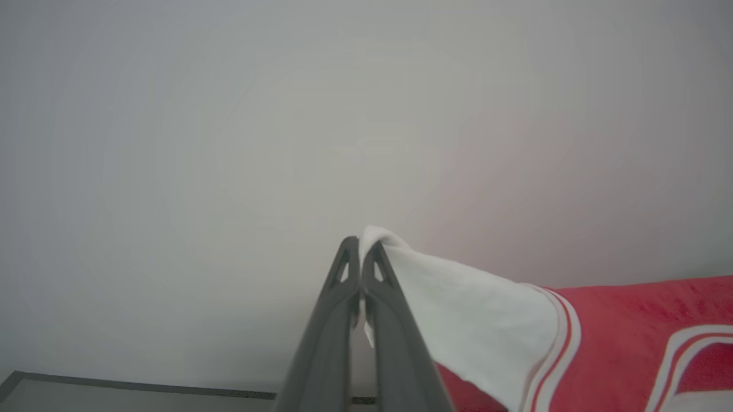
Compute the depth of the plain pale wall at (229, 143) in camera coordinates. 0.325 m
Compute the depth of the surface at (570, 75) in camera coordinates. 0.318 m
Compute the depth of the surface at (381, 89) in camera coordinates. 0.310 m
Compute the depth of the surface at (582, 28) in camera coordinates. 0.303 m
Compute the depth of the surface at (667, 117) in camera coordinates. 0.333 m
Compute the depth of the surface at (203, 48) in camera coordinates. 0.288 m
